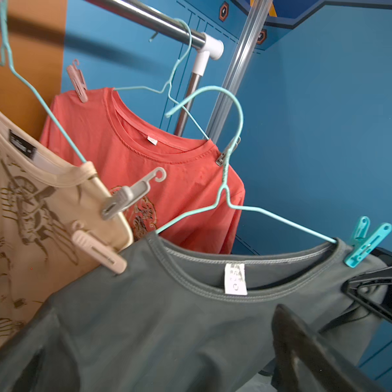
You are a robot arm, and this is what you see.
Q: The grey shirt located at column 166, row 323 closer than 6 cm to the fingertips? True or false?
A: false
